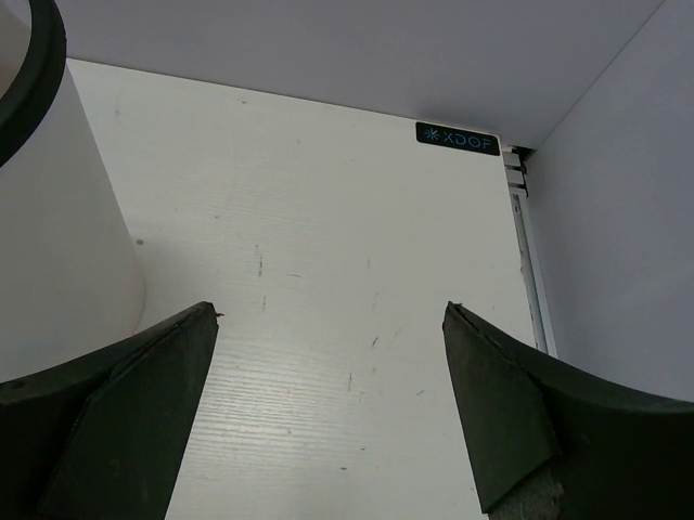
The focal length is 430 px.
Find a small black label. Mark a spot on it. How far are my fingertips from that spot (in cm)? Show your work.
Where the fingertips would meet: at (329, 313), depth ≈ 14.9 cm
Small black label: at (432, 134), depth ≈ 52.5 cm
Ahead = object depth - fingertip depth = 52.5 - 14.9 = 37.6 cm
Right of the fingertips ≈ 11.1 cm
Down from the fingertips ≈ -18.0 cm
Total distance = sqrt(ahead^2 + right^2 + down^2) = sqrt(37.6^2 + 11.1^2 + (-18.0)^2) = 43.1 cm
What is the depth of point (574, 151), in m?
0.49
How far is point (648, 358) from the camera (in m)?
0.36
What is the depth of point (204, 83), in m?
0.49
